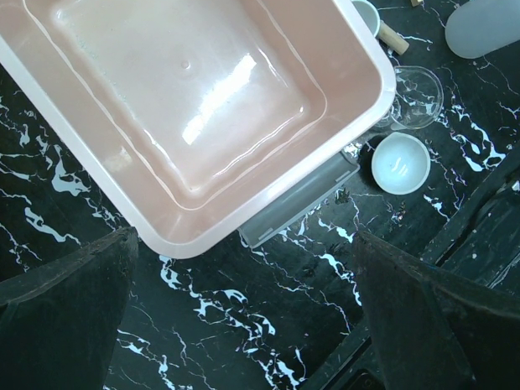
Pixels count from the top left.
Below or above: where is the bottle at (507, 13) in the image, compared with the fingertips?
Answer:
The bottle at (507, 13) appears above the fingertips in the image.
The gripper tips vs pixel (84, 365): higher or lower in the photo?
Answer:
In the photo, the gripper tips appear higher than pixel (84, 365).
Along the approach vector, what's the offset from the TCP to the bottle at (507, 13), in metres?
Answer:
Roughly 0.243 metres ahead of the tips.
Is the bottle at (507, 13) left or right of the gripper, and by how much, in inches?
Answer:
9.1 inches right to line up with the bottle at (507, 13).
